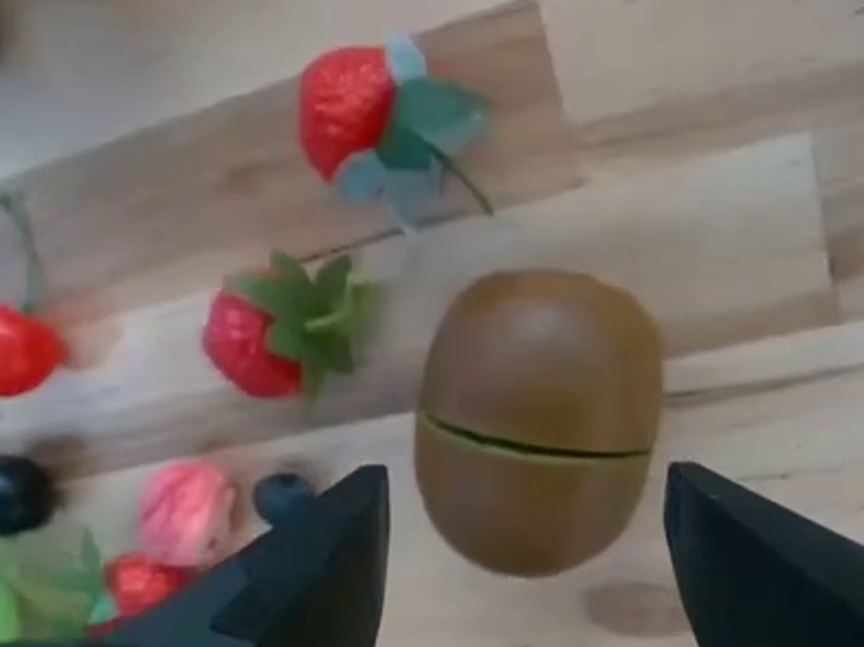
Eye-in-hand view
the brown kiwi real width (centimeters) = 5.0
